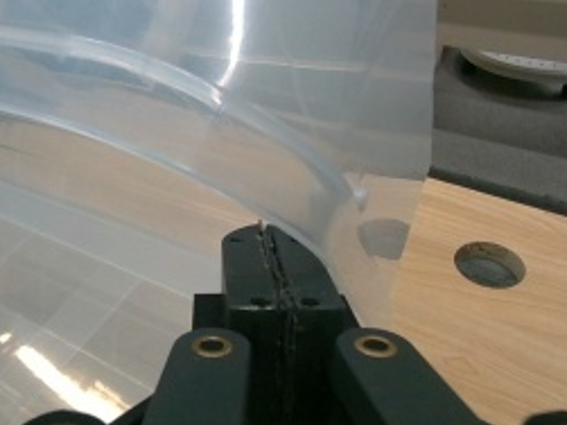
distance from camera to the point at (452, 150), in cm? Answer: Approximately 159.1 centimetres
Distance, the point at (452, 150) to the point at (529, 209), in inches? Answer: Approximately 47.2 inches
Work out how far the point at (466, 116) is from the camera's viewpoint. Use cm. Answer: Approximately 173.7 centimetres
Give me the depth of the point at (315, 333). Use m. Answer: Approximately 0.084 metres
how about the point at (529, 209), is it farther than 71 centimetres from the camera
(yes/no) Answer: No
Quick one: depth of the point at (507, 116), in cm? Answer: Approximately 172.2 centimetres
